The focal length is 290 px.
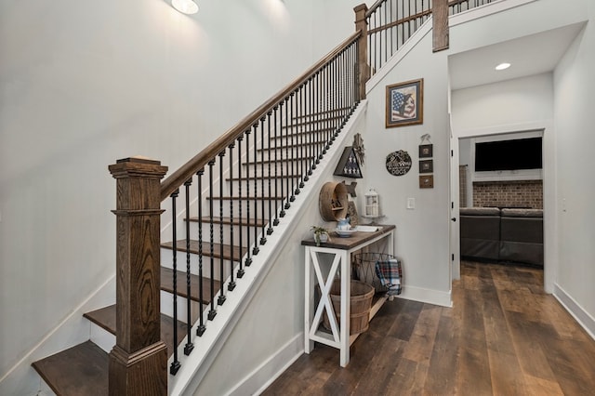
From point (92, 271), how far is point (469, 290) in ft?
12.5

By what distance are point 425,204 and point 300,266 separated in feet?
5.56

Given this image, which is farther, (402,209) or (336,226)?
(402,209)

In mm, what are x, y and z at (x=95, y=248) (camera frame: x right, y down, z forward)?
(-1392, 349, 1964)

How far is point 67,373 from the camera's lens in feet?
5.03

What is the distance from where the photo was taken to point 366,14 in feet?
11.1

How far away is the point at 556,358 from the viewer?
6.40 ft

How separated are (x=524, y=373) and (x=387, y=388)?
91 cm

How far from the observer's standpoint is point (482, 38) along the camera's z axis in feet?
9.01

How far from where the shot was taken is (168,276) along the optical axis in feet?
6.58

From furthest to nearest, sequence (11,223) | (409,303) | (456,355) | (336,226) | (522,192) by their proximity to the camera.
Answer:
(522,192) > (409,303) > (336,226) > (456,355) > (11,223)

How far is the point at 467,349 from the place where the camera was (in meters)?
2.07

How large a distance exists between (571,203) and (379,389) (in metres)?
2.68

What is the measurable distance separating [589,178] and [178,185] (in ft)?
10.3

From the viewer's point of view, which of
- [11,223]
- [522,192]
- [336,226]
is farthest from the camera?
[522,192]

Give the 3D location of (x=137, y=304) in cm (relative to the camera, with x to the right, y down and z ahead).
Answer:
(-58, 39, 104)

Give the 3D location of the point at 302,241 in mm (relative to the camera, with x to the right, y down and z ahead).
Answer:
(37, 309, 2039)

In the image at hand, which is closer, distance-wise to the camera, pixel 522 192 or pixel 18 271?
pixel 18 271

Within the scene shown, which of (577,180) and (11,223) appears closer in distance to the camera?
(11,223)

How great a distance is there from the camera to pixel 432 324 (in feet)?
8.14

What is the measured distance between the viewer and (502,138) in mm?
7141

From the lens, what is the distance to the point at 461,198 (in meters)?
8.01

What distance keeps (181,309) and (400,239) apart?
2.33 meters
